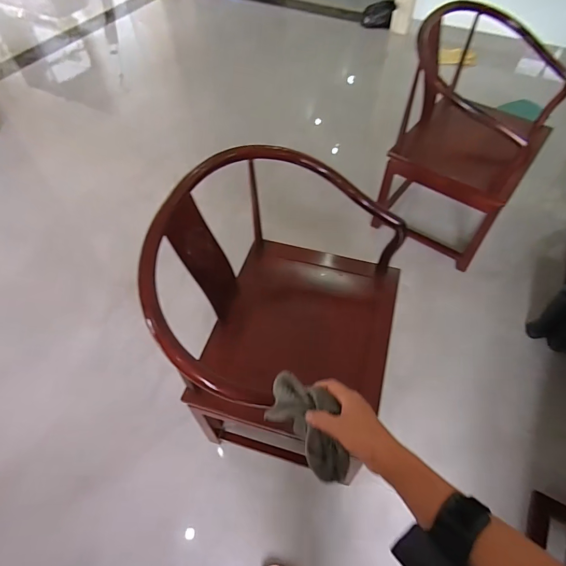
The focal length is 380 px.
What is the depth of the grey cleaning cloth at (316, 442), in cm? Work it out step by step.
Edges: (273, 380), (349, 465)
Real size ≈ 15.0 cm
Size in the image = √((349 − 273)² + (465 − 380)²) = 114 px
Distance = focal length × real size ÷ size in the image = 380 × 15.0 ÷ 114 = 50.0 cm
